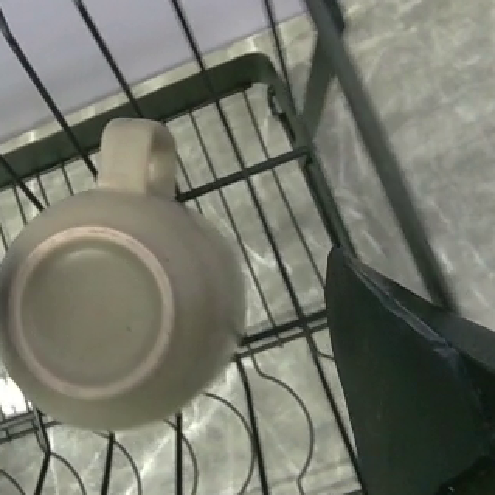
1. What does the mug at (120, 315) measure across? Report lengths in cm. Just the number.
5.5
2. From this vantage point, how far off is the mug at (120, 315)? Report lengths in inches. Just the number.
5.1
